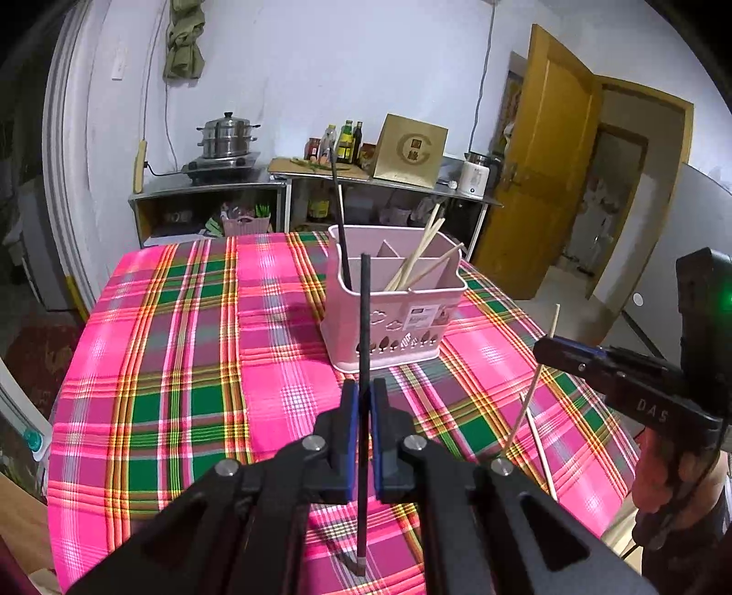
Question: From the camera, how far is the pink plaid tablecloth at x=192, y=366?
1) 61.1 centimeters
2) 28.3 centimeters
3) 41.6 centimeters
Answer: 2

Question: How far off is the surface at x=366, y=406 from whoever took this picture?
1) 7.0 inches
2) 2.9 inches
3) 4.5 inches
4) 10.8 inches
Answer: 3

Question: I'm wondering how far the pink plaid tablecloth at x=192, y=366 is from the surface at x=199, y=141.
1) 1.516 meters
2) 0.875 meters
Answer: 1

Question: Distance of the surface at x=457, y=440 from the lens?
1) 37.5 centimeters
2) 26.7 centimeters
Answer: 2

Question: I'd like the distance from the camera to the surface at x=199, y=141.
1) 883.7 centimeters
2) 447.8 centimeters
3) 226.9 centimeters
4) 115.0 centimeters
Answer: 4

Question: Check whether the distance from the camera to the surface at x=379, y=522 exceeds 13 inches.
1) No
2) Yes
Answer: 1

